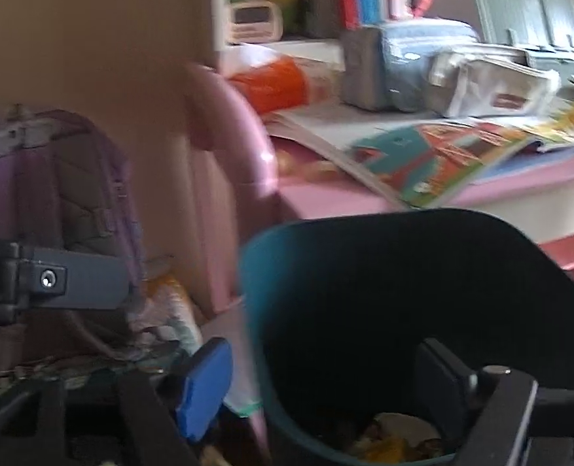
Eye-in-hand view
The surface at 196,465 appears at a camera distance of 6.2 cm.
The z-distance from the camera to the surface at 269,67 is 59.8 cm.
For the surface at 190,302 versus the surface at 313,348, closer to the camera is the surface at 313,348.
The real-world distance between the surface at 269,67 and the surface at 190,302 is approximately 51.9 cm.
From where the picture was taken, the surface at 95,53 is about 77.4 cm away.
